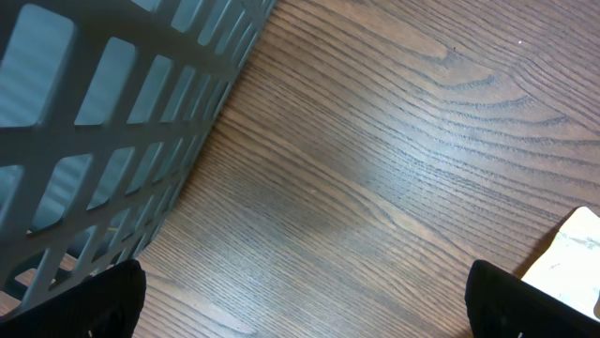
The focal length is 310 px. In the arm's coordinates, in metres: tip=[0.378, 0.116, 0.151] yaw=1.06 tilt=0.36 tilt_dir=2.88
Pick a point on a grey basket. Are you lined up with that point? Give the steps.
Grey basket: pixel (141, 45)
Going straight down, the gripper lands at: (318, 190)
Offset right in the picture ≈ -0.049 m
Offset up in the picture ≈ 0.071 m
Picture right, in the arm's axes = (cos(yaw), sin(yaw)) = (cos(1.06), sin(1.06)) = (0.489, 0.872)
Picture up, in the arm's axes = (-sin(yaw), cos(yaw)) = (-0.872, 0.489)
Move = offset right * picture right + offset up * picture up = -0.049 * (0.489, 0.872) + 0.071 * (-0.872, 0.489) = (-0.086, -0.008) m
Goal = tip + move = (0.378, 0.116) + (-0.086, -0.008) = (0.292, 0.108) m
Distance to move = sqrt((-0.086)^2 + (-0.008)^2) = 0.086 m
Lined up (within 0.02 m)? 0.086 >= 0.02, so no
